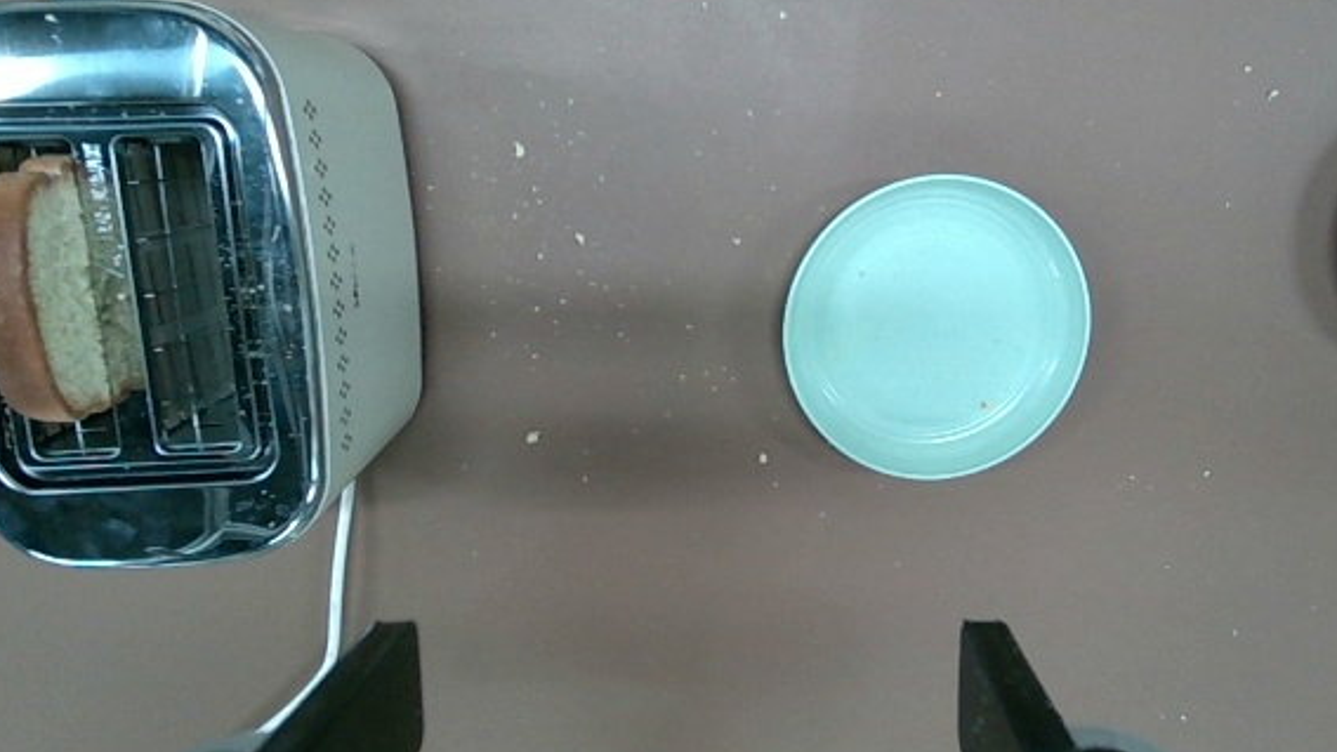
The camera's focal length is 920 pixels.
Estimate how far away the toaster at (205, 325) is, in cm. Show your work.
True size ≈ 24.3 cm
Endpoints: (205, 5), (205, 562)
Apparent size = 562 - 5 = 557 px
Distance = focal length * true size / apparent size = 920 * 24.3 / 557 = 40.1 cm
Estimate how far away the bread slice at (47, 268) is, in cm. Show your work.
True size ≈ 10.1 cm
Endpoints: (26, 164), (77, 418)
Apparent size = sqrt((77 - 26)^2 + (418 - 164)^2) = 259 px
Distance = focal length * true size / apparent size = 920 * 10.1 / 259 = 35.9 cm
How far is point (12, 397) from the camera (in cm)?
34.7
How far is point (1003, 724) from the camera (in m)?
0.121
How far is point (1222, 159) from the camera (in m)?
0.595
